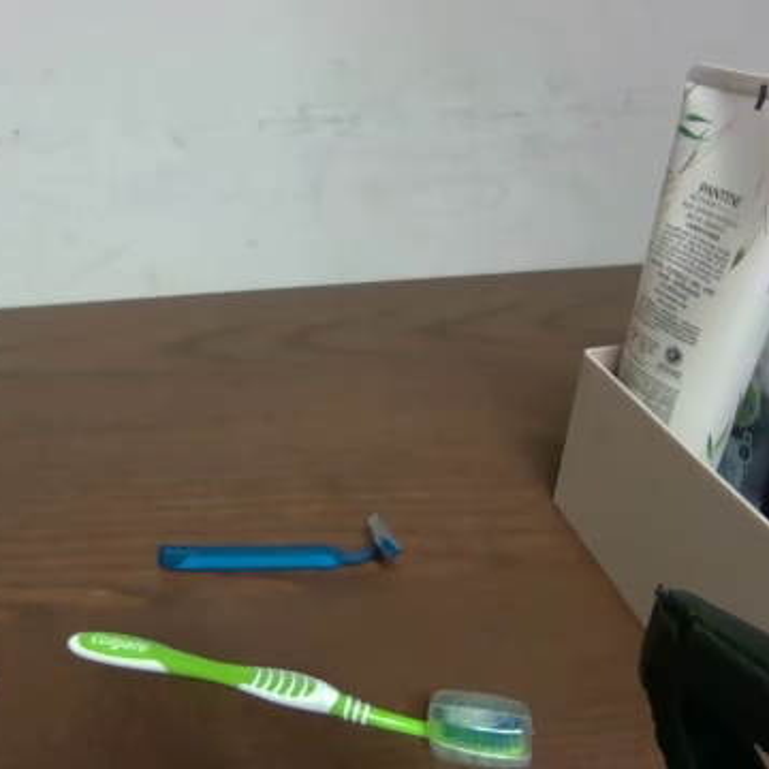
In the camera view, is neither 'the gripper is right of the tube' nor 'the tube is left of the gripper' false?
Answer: no
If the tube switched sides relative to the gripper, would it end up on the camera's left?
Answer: yes
